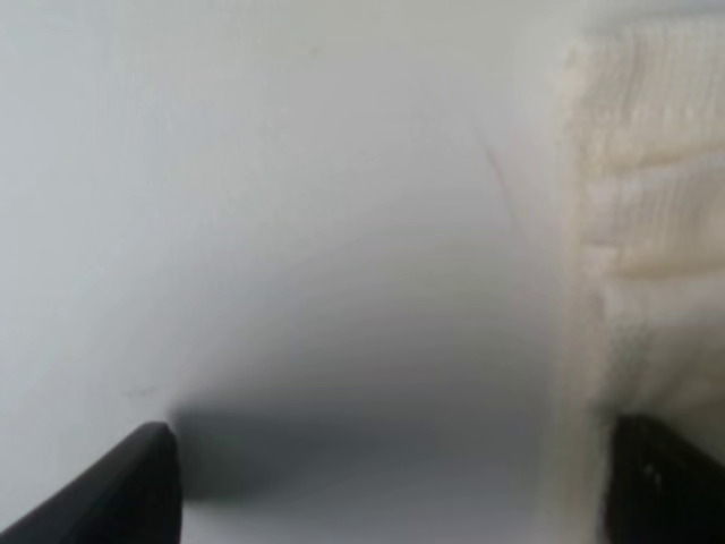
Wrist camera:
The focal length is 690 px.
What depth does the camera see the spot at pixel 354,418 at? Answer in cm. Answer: 11.8 centimeters from the camera.
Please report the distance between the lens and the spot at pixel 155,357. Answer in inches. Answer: 4.5 inches.
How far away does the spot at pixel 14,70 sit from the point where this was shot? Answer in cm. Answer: It's 10.0 centimeters away.
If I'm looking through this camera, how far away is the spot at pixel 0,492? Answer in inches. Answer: 4.8 inches from the camera.
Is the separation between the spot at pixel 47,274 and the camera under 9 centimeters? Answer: no
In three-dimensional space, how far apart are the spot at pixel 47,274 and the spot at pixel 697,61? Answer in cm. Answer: 10.2 centimeters
